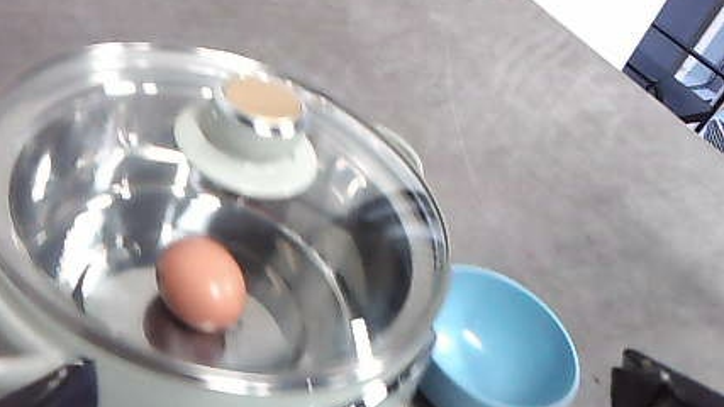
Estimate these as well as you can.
Operator: Does reaching the brown egg at <202, 285> mean moving the hand left or right?
A. right
B. left
Robot: B
Operator: If we only count the gripper's forward direction, how far is the brown egg at <202, 285> from the fingertips?
A. 25.7cm
B. 11.9cm
Robot: A
